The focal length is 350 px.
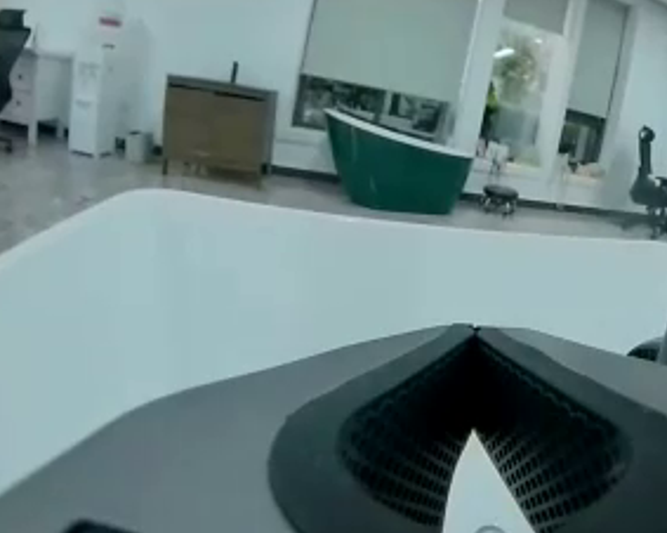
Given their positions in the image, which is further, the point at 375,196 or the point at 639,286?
the point at 375,196

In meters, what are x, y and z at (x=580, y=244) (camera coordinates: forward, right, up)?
(0.668, 0.536, 0.021)

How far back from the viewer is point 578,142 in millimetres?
3008

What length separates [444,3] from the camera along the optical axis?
2.50m

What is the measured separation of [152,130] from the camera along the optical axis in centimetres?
306.5

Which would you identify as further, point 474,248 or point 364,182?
point 364,182

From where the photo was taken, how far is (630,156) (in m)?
2.90

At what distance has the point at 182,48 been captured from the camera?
2764mm

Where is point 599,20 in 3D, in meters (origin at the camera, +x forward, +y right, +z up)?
(2.321, 2.622, 2.470)

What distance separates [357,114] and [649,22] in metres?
3.47

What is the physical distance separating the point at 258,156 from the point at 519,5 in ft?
9.07

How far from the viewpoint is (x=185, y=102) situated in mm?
2446

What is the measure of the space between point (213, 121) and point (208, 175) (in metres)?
0.47

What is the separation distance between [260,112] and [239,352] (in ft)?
7.54

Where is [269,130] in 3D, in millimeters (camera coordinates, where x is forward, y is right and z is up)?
(2710, -530, 1002)

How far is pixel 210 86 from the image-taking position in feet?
7.84

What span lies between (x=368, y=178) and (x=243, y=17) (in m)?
1.77

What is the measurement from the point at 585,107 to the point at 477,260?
354.5 cm

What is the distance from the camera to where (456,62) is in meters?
2.75

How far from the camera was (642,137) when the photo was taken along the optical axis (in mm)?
2472

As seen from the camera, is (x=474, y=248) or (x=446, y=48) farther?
(x=446, y=48)
